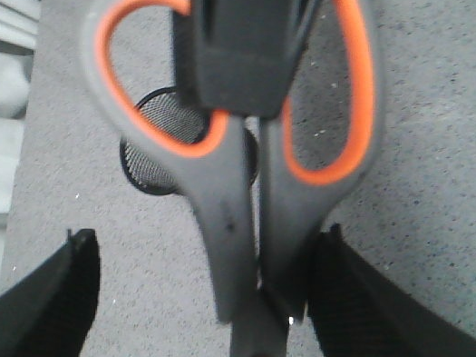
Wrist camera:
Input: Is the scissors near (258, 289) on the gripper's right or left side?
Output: right
